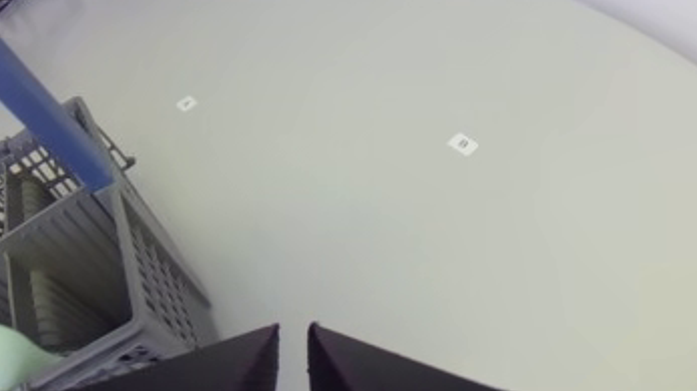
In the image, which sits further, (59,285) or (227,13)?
(227,13)

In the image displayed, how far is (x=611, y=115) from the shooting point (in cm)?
31.1

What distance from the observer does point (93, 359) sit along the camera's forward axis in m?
0.12

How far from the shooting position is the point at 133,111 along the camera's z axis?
0.39 m

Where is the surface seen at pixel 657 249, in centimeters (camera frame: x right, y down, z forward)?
(19.7, 3.1, 24.0)

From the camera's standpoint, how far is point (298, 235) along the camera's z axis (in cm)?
27.9

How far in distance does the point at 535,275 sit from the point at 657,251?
0.296 ft

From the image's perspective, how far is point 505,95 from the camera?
0.33 meters

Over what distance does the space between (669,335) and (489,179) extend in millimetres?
154

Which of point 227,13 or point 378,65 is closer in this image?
point 378,65

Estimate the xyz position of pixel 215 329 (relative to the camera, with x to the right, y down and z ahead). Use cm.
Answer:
(-7.5, 7.7, 24.6)

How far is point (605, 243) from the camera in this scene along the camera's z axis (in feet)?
0.81

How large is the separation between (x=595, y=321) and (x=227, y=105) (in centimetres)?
31.5

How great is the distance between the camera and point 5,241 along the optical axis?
0.15m

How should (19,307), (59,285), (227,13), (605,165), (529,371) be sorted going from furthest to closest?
(227,13) → (605,165) → (529,371) → (59,285) → (19,307)

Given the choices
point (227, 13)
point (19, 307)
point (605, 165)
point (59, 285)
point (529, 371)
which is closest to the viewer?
point (19, 307)

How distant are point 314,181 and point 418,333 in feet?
0.41

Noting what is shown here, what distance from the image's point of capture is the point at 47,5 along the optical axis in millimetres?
662

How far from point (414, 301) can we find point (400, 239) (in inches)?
1.61

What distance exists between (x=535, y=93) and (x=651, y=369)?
220 mm

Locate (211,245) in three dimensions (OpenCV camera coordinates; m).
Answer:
(-0.087, 0.032, 0.283)

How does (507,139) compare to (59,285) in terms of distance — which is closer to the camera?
(59,285)

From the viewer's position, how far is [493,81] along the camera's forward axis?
34.6 cm
